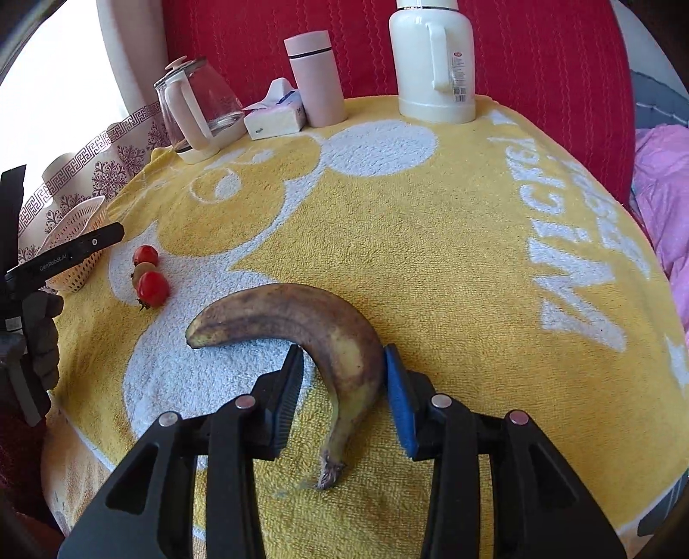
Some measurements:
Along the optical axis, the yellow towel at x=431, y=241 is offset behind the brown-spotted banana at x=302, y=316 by 4.7 centimeters.
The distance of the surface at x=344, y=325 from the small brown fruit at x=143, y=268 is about 19.6 centimeters.
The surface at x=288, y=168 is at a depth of 26.8 centimeters.
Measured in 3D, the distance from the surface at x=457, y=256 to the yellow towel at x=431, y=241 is 2.1 centimeters.
